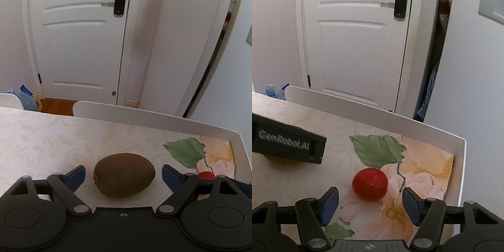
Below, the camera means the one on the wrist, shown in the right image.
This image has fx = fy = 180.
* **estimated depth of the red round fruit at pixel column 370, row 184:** 16 cm.
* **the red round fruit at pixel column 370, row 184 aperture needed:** 3 cm.
